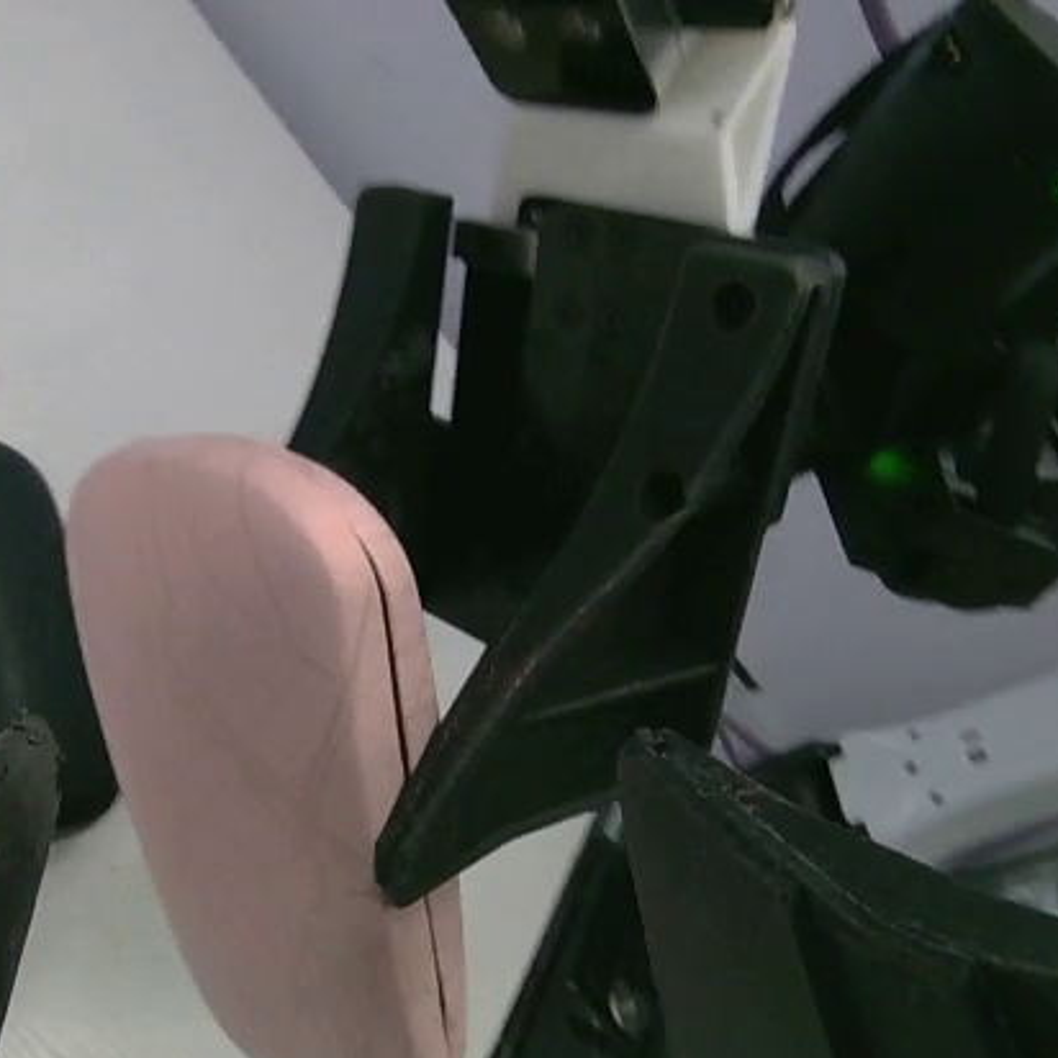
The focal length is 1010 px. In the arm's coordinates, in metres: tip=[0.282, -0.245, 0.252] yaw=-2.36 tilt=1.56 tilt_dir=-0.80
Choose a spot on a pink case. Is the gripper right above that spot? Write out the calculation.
Pink case: at (250, 615)
Where the gripper would land: (319, 769)
Gap right in the picture: about -0.018 m
Gap up in the picture: about 0.017 m
Picture right, in the arm's axes = (cos(yaw), sin(yaw)) = (cos(-2.36), sin(-2.36)) = (-0.710, -0.704)
Picture up, in the arm's axes = (-sin(yaw), cos(yaw)) = (0.704, -0.710)
Move = gap right * picture right + gap up * picture up = -0.018 * (-0.710, -0.704) + 0.017 * (0.704, -0.710) = (0.025, 0.001) m
Goal = tip + move = (0.282, -0.245) + (0.025, 0.001) = (0.307, -0.244) m
Distance to move = sqrt(0.025^2 + 0.001^2) = 0.025 m
Lined up (within 0.02 m)? 0.025 >= 0.02, so no
